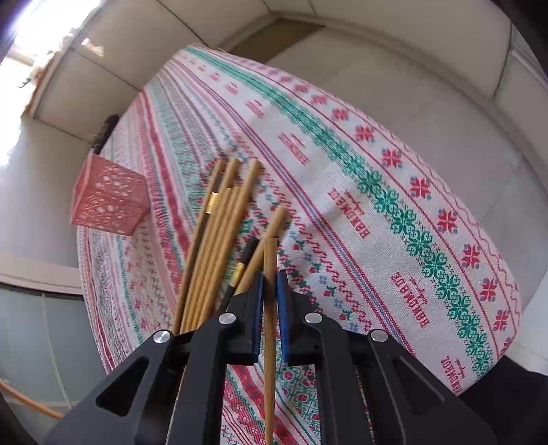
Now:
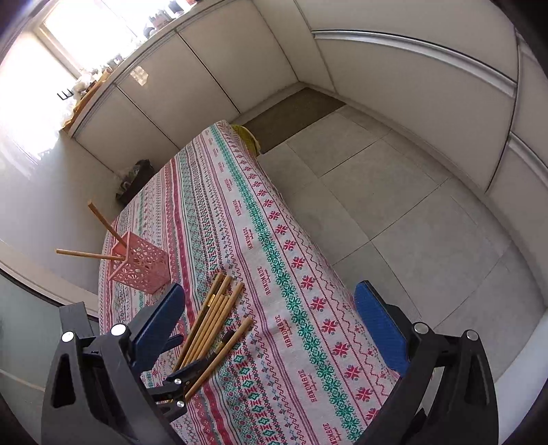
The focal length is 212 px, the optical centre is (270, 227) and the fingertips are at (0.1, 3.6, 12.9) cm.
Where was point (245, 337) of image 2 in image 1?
[280, 242]
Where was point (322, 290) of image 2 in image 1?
[390, 140]
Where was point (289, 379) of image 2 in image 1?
[379, 297]
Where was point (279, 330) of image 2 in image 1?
[341, 212]
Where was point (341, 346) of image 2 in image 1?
[446, 216]
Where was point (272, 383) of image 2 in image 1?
[347, 313]
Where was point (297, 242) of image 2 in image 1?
[328, 96]
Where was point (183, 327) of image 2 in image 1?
[175, 263]
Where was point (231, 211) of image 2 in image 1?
[224, 94]
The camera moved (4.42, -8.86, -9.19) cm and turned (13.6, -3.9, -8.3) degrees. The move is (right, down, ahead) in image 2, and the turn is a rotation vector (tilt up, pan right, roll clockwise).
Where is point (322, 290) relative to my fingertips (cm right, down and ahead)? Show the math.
In image 1: (390, 140)
Lens distortion: too large to triangulate
Depth: about 22.2 cm
Right of the camera: about 5.8 cm
Down from the camera: about 7.0 cm
Offset = (right, down, depth) - fingertips = (5.8, 7.0, 22.2) - (0.1, 3.6, 12.9) = (5.7, 3.4, 9.3) cm
Between the fingers? no
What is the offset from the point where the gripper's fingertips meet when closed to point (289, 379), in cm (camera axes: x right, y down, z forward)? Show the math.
In image 1: (379, 297)
Lens distortion: noticeable, but triangulation still works here
Corrected for the turn = (379, 297) rotated by (-13.6, 3.9, 8.3) degrees = (397, 383)
Parallax in x = 397 - 289 = 108 px
Pixels from centre = 397 - 270 = 127 px
Depth = (focal length * move right - pixels from centre * move ahead) / parallax = (212 * 4.42 - 127 * (-9.19)) / 108 = (937.04 - (-1167.13)) / 108 = 2104.17 / 108 = 19.5 cm
Right of the camera: about 2.3 cm
Down from the camera: about 17.4 cm
Offset = (right, down, depth) - fingertips = (2.3, 17.4, 19.5) - (0.1, 3.6, 12.9) = (2.2, 13.8, 6.6) cm
Between the fingers? no
